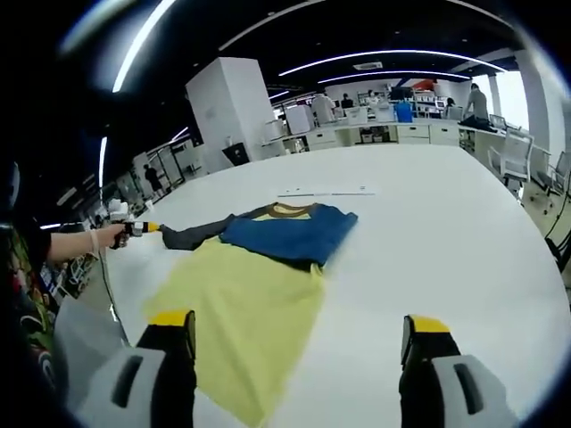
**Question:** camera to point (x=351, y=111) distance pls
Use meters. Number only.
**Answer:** 1.899

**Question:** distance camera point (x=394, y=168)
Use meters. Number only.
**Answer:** 0.552

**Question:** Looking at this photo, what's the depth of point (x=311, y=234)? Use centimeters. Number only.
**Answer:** 34.5

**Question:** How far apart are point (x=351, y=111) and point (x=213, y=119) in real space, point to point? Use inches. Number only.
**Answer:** 84.5

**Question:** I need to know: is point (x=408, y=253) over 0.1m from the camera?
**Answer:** yes

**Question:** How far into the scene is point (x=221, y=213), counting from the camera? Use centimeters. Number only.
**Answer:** 59.2

